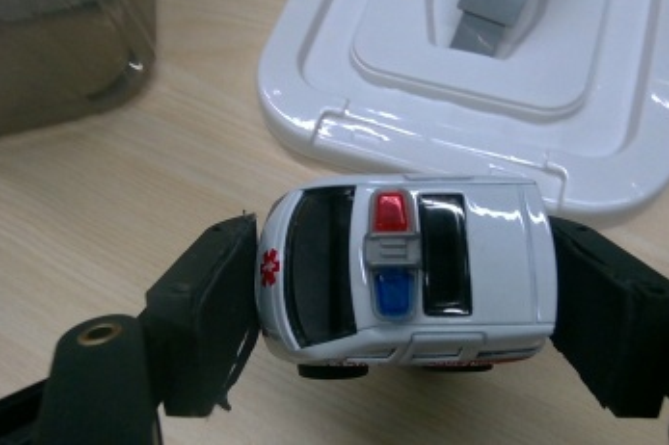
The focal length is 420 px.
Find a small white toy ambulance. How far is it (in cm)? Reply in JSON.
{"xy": [407, 274], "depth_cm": 7.3}
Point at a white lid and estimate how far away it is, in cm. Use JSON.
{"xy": [561, 112], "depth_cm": 15.9}
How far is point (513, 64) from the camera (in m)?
0.167
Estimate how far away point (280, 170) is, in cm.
17.0
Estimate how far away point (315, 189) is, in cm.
8.5
